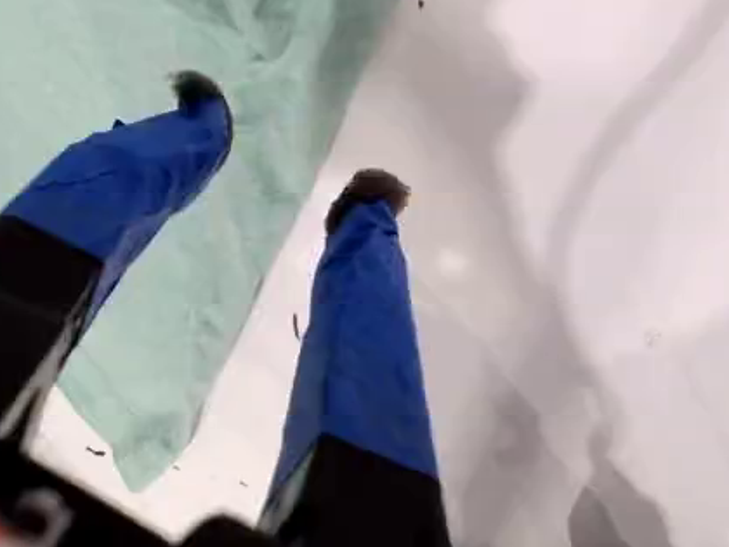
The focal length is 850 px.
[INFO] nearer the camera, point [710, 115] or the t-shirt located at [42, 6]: point [710, 115]
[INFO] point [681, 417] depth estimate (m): 0.289
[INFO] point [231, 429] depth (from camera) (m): 0.361
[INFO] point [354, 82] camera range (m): 0.294
